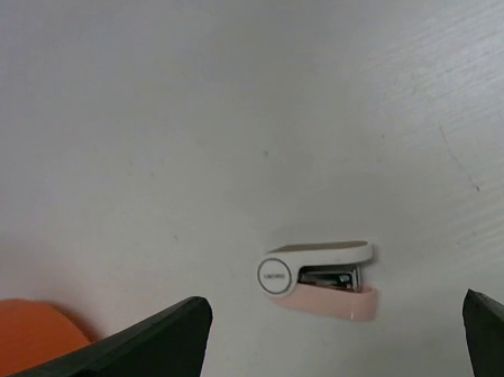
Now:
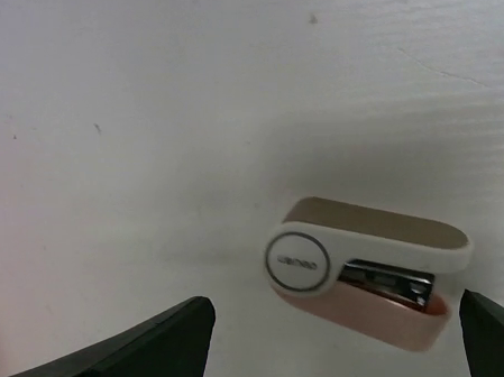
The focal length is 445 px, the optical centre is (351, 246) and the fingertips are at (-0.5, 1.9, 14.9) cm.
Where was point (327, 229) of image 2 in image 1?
[286, 253]
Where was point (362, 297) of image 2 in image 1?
[315, 291]
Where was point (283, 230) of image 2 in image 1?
[264, 258]
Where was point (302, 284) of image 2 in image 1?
[279, 289]
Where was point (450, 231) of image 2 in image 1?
[360, 242]
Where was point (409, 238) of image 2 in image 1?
[330, 247]
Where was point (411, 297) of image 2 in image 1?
[342, 285]
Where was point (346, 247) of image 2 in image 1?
[297, 260]
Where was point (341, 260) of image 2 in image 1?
[296, 269]
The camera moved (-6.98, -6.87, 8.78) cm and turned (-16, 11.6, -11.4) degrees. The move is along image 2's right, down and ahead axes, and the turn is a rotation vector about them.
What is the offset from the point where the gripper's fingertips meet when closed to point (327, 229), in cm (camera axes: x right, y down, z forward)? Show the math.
Match in image 1: (286, 253)
Lens distortion: small
Without the rotation = (286, 253) rotated by (16, -11.6, 11.4) degrees = (198, 99)
Parallax in y = 99 - 229 = -130 px
Pixels from centre = 99 - 246 = -147 px
Depth = (focal length * move down - pixels from centre * move ahead) / parallax = (445 * (-6.87) - (-147) * 8.78) / (-130) = (-3057.15 - (-1290.66)) / (-130) = -1766.49 / (-130) = 13.6 cm
Right of the camera = (x - centre x) * depth / focal length = (327 - 351) * 13.6 / 445 = -0.7 cm
Down from the camera = (y - centre y) * depth / focal length = (229 - 246) * 13.6 / 445 = -0.5 cm
Offset = (right, down, depth) - fingertips = (-0.7, -0.5, 13.6) - (-0.5, 1.9, 14.9) = (-0.2, -2.4, -1.3) cm
Is that point where the fingertips would close? no
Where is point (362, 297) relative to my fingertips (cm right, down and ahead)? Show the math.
Match in image 1: (315, 291)
Lens distortion: small
Without the rotation = (315, 291) rotated by (16, -11.6, 11.4) degrees = (224, 148)
Parallax in y = 148 - 297 = -149 px
Pixels from centre = 148 - 246 = -98 px
Depth = (focal length * move down - pixels from centre * move ahead) / parallax = (445 * (-6.87) - (-98) * 8.78) / (-149) = (-3057.15 - (-860.44)) / (-149) = -2196.71 / (-149) = 14.7 cm
Right of the camera = (x - centre x) * depth / focal length = (362 - 351) * 14.7 / 445 = 0.4 cm
Down from the camera = (y - centre y) * depth / focal length = (297 - 246) * 14.7 / 445 = 1.7 cm
Offset = (right, down, depth) - fingertips = (0.4, 1.7, 14.7) - (-0.5, 1.9, 14.9) = (0.9, -0.2, -0.2) cm
Is that point where the fingertips would close? yes
